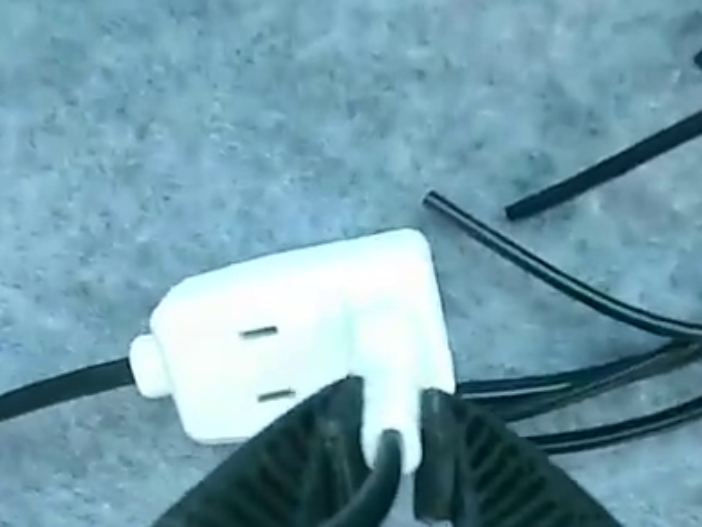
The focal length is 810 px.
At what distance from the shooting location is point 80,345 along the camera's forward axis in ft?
0.521

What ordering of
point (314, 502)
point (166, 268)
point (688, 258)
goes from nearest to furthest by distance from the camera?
point (314, 502)
point (688, 258)
point (166, 268)

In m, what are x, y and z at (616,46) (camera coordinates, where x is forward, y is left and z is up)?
(0.120, -0.040, 0.033)

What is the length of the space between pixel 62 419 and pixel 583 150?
11.1 centimetres

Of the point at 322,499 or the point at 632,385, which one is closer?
the point at 322,499

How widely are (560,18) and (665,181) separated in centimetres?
3.0

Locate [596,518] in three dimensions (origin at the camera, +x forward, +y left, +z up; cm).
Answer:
(9.3, -2.9, -3.0)

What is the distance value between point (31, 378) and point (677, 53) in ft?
0.425

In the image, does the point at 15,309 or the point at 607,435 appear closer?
the point at 607,435

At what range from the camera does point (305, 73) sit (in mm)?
132

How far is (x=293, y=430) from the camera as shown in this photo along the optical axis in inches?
4.46

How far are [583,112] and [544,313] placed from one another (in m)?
0.035

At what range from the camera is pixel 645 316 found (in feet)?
0.403

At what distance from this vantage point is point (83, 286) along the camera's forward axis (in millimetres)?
154

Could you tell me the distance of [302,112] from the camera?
0.440 ft

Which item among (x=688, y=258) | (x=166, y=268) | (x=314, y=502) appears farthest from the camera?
(x=166, y=268)

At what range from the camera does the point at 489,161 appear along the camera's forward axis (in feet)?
0.426

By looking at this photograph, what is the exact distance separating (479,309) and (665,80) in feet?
0.158

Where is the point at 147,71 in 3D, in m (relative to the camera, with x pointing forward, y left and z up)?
(0.138, 0.033, 0.031)

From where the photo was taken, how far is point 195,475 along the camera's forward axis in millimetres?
163

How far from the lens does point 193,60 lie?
0.135m

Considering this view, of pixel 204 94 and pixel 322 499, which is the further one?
pixel 204 94
